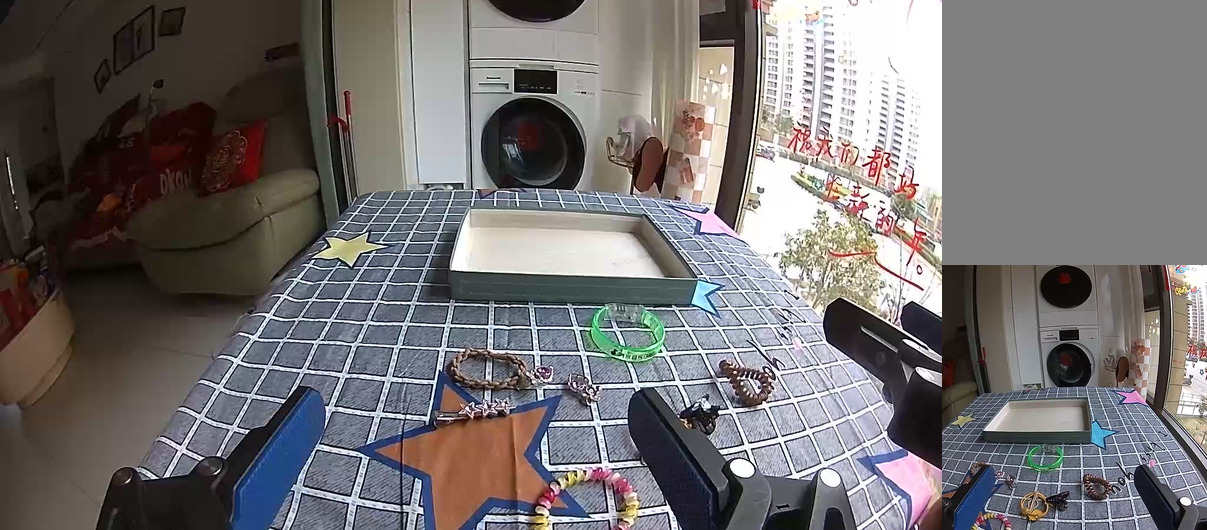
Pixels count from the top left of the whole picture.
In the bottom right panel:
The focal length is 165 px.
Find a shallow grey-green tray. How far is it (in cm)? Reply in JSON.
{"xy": [1036, 436], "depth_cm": 39.7}
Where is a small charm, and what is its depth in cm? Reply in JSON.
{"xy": [1011, 481], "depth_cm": 29.6}
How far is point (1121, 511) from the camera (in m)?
0.229
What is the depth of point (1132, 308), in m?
1.152
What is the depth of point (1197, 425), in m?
0.948
